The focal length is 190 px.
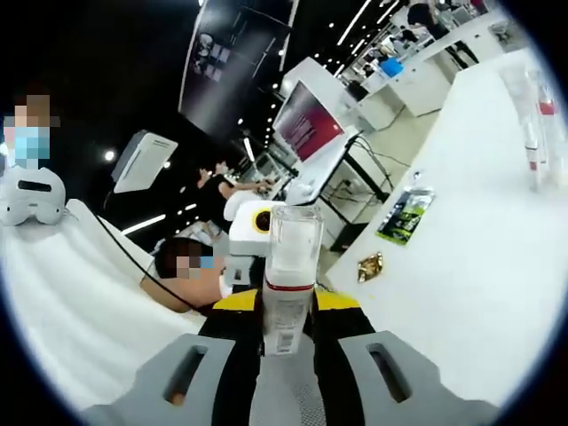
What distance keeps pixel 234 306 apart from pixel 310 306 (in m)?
0.042

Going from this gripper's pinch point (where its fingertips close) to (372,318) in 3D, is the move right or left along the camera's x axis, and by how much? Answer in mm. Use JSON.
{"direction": "right", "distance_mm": 138}

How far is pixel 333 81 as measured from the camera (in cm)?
362.2

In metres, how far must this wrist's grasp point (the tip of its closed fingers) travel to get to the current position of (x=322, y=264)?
1.846

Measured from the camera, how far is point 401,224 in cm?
36.1

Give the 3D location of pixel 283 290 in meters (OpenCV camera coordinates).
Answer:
(-0.001, 0.041, 0.090)

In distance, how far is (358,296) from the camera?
12.86 inches

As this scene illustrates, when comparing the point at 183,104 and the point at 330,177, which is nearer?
the point at 330,177

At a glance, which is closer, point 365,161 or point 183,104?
point 183,104

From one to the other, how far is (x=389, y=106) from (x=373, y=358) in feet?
13.037

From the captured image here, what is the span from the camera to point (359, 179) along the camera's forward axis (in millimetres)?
1964

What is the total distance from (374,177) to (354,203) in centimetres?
39.6

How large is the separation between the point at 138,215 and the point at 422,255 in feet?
15.012

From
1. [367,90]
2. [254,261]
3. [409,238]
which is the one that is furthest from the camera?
[367,90]

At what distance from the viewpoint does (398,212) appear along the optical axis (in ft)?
1.304

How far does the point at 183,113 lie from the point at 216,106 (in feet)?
0.821

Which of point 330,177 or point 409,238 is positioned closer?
point 409,238

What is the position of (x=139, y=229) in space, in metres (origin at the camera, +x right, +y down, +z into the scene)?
(-3.512, 0.470, 3.500)

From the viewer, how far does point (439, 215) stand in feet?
0.905

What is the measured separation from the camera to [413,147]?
6.176 ft

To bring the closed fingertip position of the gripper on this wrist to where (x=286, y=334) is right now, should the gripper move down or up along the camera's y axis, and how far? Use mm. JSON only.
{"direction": "down", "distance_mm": 24}

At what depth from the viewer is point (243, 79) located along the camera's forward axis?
0.504 m

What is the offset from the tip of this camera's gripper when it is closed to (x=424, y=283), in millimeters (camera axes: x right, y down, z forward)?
(210, 62, 94)

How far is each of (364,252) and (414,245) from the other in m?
0.136

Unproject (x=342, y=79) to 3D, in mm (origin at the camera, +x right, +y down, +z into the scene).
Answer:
(1506, -3493, 3973)

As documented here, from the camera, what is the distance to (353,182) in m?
2.075

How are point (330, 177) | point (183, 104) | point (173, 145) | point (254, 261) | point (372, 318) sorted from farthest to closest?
point (173, 145), point (183, 104), point (330, 177), point (372, 318), point (254, 261)
